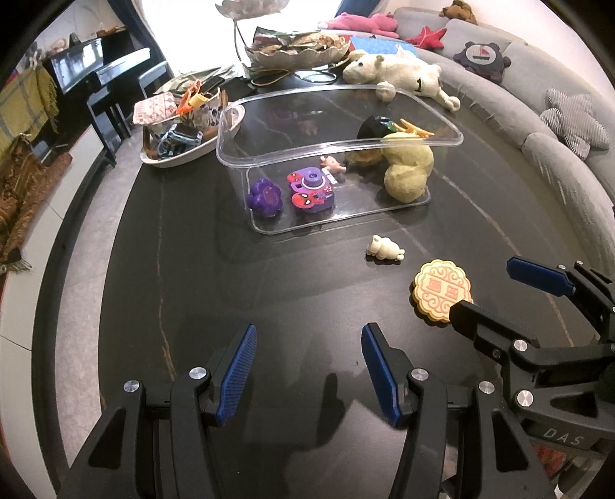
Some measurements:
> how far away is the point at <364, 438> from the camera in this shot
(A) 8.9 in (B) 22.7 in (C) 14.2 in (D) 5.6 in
(D)
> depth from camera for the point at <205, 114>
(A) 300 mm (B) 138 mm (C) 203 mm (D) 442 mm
(A)
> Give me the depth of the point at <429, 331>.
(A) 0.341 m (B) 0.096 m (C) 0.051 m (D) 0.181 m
(D)
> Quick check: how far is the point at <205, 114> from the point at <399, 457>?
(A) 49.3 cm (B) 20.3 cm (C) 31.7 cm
(A)
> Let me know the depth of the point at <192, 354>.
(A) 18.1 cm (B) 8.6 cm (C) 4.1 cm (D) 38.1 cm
(A)
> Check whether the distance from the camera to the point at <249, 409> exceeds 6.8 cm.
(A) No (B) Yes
(B)
